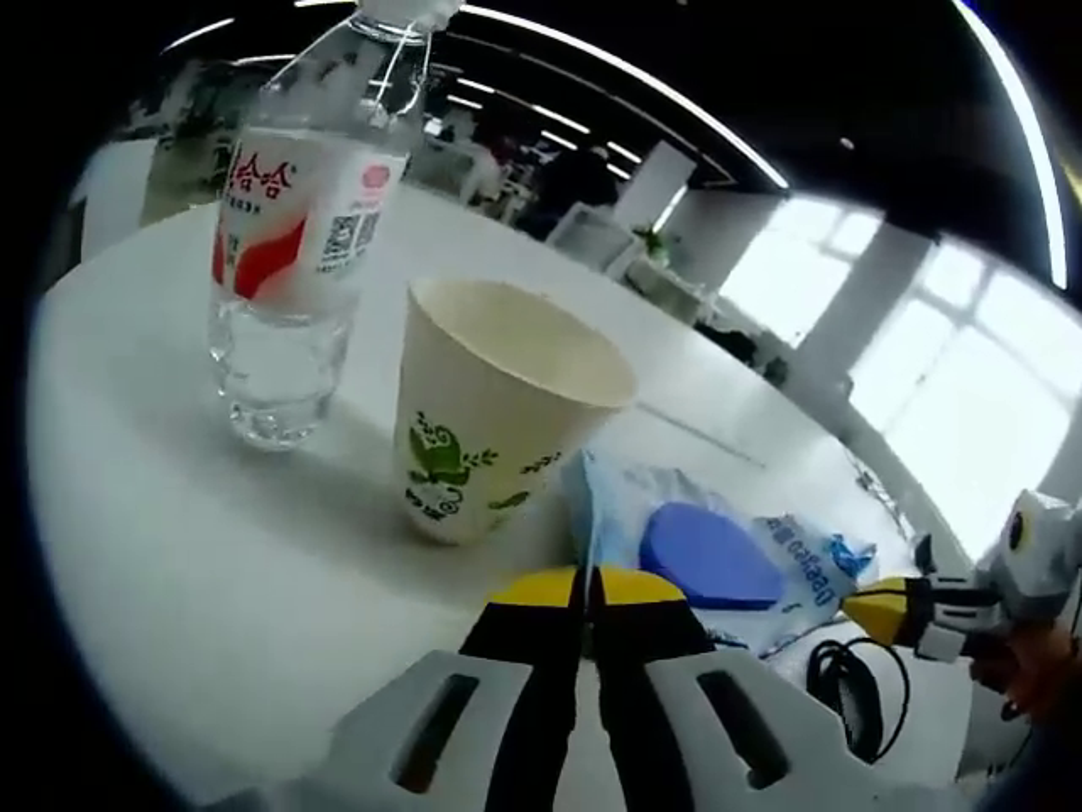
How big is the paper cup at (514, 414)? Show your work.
Physical size ≈ 8.1 cm
Endpoints: (505, 521), (525, 292)
Size in pixels = √((525 − 505)² + (521 − 292)²) = 230 px
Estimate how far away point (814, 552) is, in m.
0.203
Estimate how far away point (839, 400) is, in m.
1.335
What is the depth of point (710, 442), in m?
0.343
